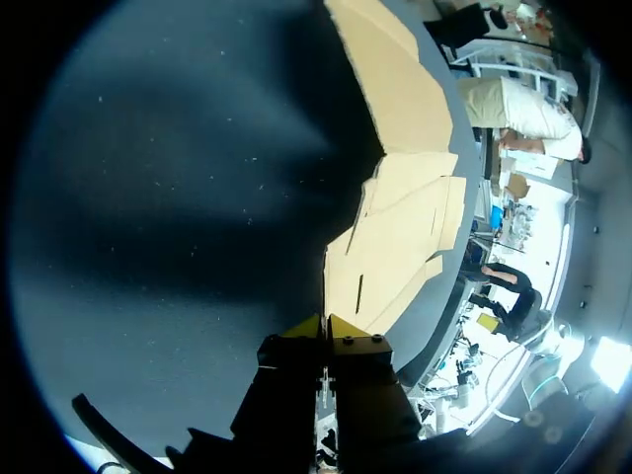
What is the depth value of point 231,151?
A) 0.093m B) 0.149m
A
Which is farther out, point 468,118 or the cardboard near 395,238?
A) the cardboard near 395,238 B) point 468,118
B
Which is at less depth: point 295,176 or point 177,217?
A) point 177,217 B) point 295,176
A
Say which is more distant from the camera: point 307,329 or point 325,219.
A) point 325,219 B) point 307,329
A
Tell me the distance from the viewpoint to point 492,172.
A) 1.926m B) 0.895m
B
